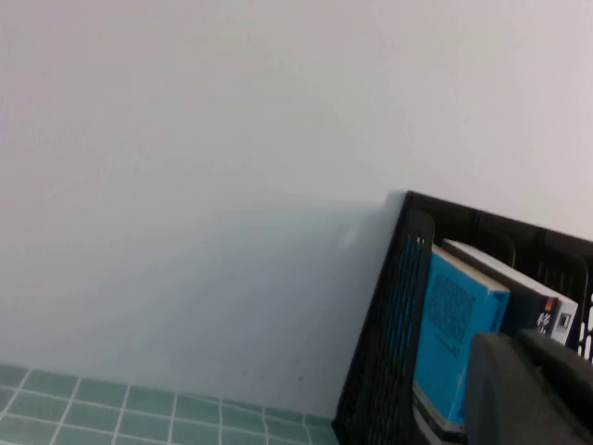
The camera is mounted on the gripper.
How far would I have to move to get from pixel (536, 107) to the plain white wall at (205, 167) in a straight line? 37.1 cm
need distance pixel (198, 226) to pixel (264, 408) 22.7 cm
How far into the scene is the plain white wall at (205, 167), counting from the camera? 58.7 cm
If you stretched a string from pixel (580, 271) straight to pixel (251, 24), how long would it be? 42.6 cm
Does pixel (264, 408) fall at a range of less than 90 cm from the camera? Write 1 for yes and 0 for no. 1
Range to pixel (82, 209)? 57.7 cm
